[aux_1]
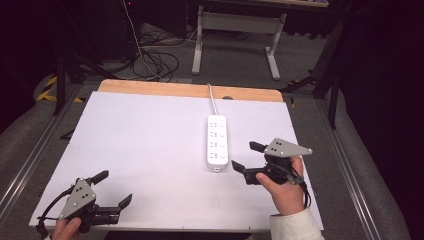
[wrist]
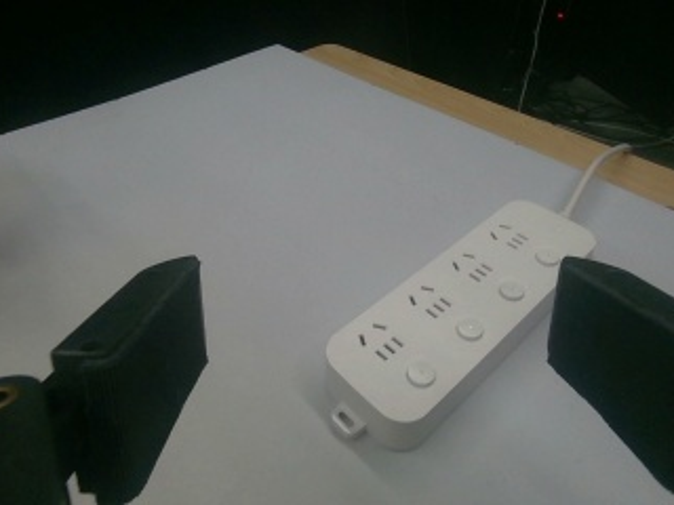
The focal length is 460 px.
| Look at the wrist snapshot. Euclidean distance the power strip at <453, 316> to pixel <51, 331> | 259 millimetres |
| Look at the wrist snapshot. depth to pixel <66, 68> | 690 millimetres |
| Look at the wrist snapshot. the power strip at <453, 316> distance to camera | 264 millimetres |
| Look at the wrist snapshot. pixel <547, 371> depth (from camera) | 273 millimetres |
